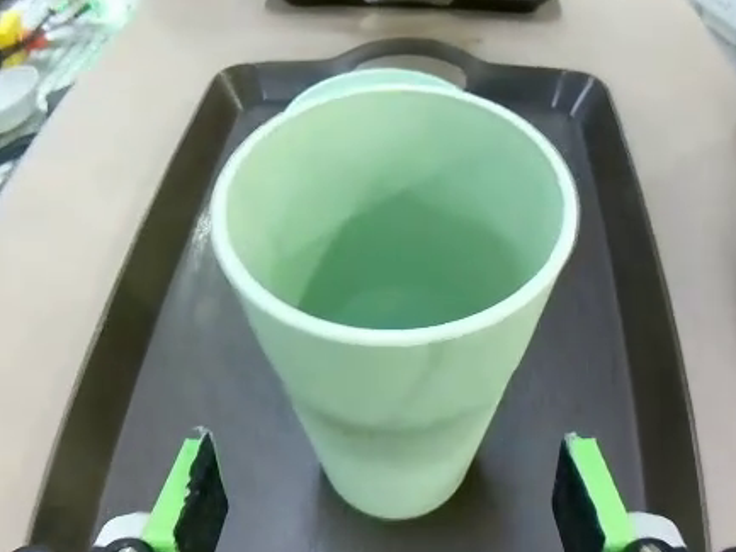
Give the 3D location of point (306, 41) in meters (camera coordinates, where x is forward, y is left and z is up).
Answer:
(0.512, 0.054, 0.205)

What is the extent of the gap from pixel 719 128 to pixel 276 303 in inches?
16.90

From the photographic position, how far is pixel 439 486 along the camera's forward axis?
0.710ft

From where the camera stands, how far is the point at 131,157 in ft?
1.395

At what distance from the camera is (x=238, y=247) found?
15.1 cm

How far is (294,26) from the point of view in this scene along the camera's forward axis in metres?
0.532

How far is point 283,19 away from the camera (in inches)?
21.35

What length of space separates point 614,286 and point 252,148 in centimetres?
23.9

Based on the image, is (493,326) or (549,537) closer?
(493,326)

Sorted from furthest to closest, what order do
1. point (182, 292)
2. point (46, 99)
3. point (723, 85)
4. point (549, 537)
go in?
point (46, 99) → point (723, 85) → point (182, 292) → point (549, 537)

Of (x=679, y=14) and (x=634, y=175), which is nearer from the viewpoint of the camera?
(x=634, y=175)

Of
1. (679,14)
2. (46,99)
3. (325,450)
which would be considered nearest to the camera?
(325,450)

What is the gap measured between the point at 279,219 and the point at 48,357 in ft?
0.716

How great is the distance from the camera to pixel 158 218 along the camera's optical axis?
0.344m

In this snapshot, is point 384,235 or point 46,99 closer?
point 384,235

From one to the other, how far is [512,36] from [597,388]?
344mm

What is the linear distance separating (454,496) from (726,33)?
262.8 cm

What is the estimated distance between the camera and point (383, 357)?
0.124m

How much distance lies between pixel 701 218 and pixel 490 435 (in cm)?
21.3

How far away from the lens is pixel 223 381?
298mm

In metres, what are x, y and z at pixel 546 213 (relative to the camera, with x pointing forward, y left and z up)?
(0.153, -0.046, 0.016)

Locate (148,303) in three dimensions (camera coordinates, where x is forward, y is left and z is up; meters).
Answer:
(0.322, 0.119, -0.015)

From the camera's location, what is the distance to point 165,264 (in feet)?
1.115
